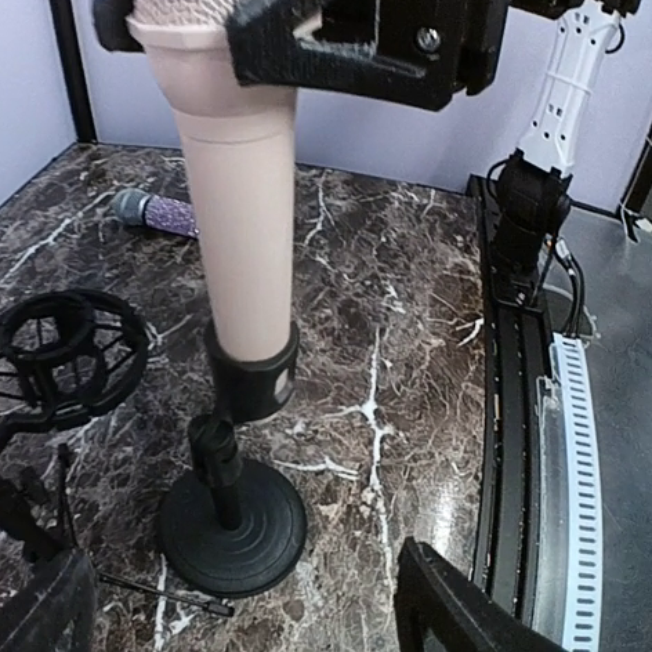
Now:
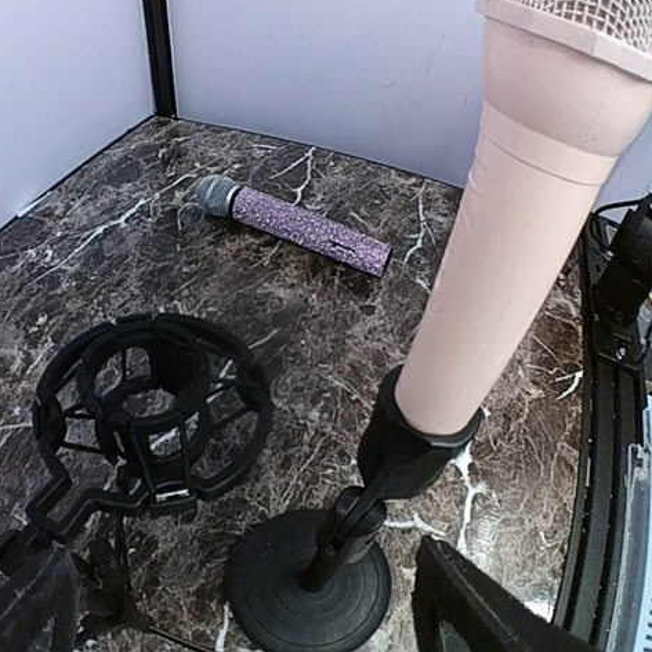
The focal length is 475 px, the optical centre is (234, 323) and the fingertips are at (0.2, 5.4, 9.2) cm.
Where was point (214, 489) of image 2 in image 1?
[101, 404]
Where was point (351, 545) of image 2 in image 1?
[214, 465]
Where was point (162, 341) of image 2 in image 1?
[62, 306]
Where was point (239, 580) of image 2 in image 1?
[167, 528]
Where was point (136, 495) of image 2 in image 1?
[42, 413]
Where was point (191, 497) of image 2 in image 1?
[83, 410]
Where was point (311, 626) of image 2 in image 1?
[235, 561]
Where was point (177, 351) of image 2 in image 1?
[72, 311]
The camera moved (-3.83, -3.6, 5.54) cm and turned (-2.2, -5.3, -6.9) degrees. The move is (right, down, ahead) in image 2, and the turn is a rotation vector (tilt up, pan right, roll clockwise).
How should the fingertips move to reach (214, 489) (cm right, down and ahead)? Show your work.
In image 1: (101, 404)
Lens distortion: small
Corrected for the turn = (101, 404) rotated by (2.2, 5.3, 6.9) degrees = (140, 370)
Disparity in y = 370 - 489 = -119 px
Pixels from centre = 370 - 323 = 47 px
Depth = (focal length * move down - pixels from centre * move ahead) / disparity = (475 * (-3.6) - 47 * 5.54) / (-119) = (-1710 - 260.38) / (-119) = -1970.38 / (-119) = 16.6 cm
Right of the camera ≈ -0.7 cm
Down from the camera ≈ 6.1 cm
Offset = (right, down, depth) - fingertips = (-0.7, 6.1, 16.6) - (0.2, 5.4, 9.2) = (-0.9, 0.7, 7.4) cm
Between the fingers? no
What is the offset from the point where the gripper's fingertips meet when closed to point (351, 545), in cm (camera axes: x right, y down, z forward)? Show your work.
In image 1: (214, 465)
Lens distortion: too large to triangulate
Depth by eye ≈ 18.6 cm
Right of the camera ≈ 5.1 cm
Down from the camera ≈ 9.6 cm
Offset = (right, down, depth) - fingertips = (5.1, 9.6, 18.6) - (0.2, 5.4, 9.2) = (4.9, 4.2, 9.4) cm
Between the fingers? no
